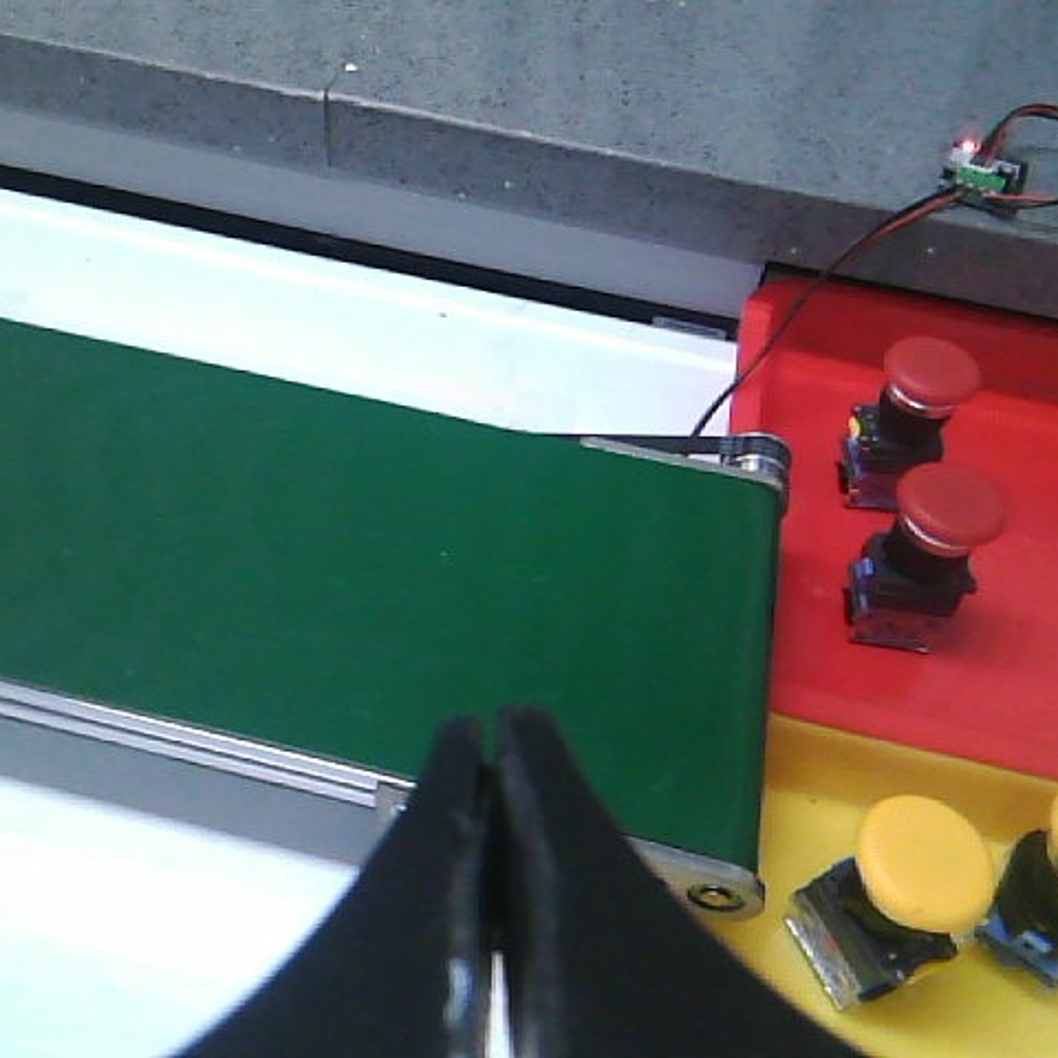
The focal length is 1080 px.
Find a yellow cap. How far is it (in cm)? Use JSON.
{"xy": [924, 860], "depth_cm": 29.9}
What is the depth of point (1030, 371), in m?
0.524
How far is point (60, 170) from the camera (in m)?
0.582
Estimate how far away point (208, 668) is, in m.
0.332
